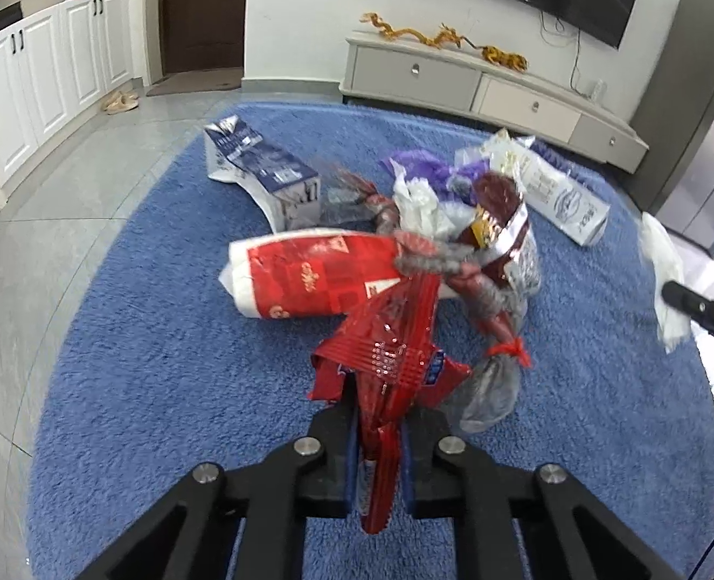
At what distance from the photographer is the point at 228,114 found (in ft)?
1.208

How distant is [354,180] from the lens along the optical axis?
0.805 ft

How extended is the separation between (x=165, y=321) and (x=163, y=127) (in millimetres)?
1688

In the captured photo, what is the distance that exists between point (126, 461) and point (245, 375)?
0.092m

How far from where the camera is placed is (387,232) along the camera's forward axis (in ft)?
0.749

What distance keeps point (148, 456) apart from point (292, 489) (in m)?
0.132

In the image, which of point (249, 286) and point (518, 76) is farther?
point (518, 76)

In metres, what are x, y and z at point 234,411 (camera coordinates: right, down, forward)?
(-0.067, 0.065, 0.162)

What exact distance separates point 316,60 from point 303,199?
175.2cm

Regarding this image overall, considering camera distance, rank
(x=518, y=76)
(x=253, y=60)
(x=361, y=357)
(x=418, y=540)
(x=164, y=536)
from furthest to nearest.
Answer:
(x=253, y=60)
(x=518, y=76)
(x=418, y=540)
(x=361, y=357)
(x=164, y=536)

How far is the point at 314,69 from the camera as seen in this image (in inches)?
60.32

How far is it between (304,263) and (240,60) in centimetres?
254.7

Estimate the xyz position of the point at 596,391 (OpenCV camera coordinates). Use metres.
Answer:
(0.174, 0.074, 0.187)

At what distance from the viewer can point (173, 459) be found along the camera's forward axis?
13.9cm

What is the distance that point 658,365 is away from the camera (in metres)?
0.205

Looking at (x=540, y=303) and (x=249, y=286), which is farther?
(x=540, y=303)

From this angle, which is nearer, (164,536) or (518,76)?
(164,536)

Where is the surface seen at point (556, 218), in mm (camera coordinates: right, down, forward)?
(207, -77, 295)

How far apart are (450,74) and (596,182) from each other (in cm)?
119.2

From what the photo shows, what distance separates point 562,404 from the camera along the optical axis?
181mm

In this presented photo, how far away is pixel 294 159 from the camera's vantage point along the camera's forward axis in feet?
0.734

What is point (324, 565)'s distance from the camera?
11.8 centimetres

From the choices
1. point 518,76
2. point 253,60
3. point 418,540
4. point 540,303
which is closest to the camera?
point 418,540
